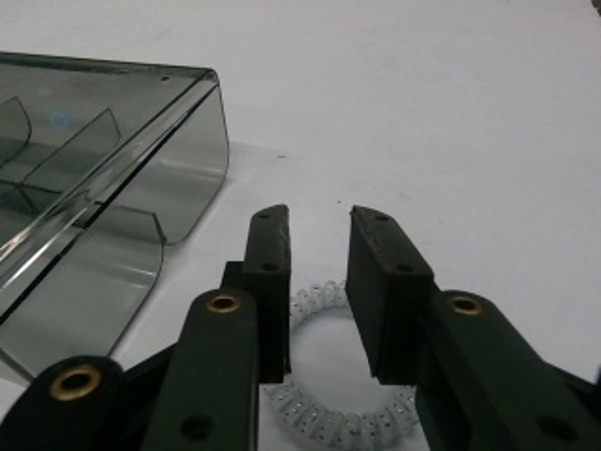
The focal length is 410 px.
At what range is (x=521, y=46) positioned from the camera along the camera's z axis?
28.4cm

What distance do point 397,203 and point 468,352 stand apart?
120 mm

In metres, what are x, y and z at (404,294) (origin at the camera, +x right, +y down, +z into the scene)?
(0.019, 0.012, 0.074)

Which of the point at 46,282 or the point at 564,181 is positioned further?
the point at 564,181

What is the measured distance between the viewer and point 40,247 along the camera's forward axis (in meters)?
0.099

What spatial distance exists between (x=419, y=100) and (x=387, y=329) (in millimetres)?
192

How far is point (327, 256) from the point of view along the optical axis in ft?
0.510

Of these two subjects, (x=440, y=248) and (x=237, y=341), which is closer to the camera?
(x=237, y=341)

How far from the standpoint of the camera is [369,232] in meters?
0.090

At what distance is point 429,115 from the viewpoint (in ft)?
0.734

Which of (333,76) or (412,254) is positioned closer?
(412,254)

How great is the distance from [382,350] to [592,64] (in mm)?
277

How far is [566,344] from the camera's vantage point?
0.127 m

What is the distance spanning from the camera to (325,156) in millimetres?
200

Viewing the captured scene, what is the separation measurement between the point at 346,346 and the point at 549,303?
7.0 cm

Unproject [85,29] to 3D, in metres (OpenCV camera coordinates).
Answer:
(-0.190, -0.173, 0.350)

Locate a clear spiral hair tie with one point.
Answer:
(329, 399)

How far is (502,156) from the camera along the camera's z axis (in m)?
0.195
